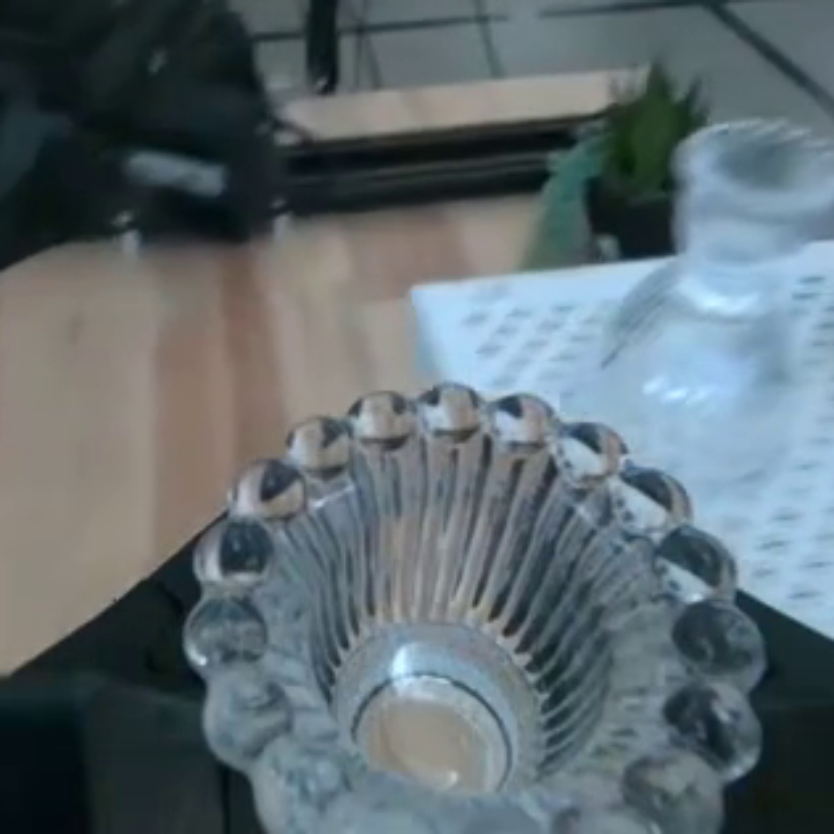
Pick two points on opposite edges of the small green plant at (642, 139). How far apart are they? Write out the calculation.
Physical span: about 7.0 cm
Edges: (615, 194), (673, 81)
Apparent span = sqrt((673 - 615)^2 + (194 - 81)^2) = 127 px
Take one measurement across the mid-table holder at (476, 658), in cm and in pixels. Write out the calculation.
Physical span: about 4.3 cm
Edges: (196, 609), (735, 609)
Apparent span = 735 - 196 = 539 px
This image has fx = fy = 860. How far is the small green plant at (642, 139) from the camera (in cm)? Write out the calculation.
Distance from the camera = focal length * physical span / apparent span = 860 * 7.0 / 127 = 47.4 cm
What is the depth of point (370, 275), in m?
0.57
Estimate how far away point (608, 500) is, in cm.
8.1
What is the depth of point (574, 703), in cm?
8.2
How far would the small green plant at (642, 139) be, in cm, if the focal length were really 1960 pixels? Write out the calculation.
Distance from the camera = focal length * physical span / apparent span = 1960 * 7.0 / 127 = 108.0 cm
